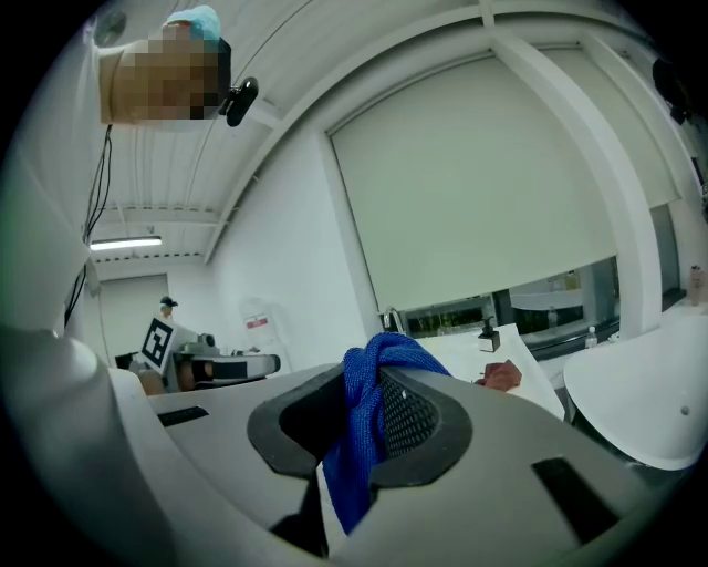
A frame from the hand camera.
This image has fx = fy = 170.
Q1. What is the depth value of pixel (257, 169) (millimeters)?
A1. About 1531 millimeters.

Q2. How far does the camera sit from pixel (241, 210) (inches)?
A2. Roughly 71.9 inches from the viewpoint.

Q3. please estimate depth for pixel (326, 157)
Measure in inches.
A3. 43.3 inches or so.

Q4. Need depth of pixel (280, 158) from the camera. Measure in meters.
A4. That's 1.311 meters.

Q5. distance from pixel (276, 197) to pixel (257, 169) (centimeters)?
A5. Somewhere around 64.6 centimeters.

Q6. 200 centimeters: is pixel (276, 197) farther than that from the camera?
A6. no

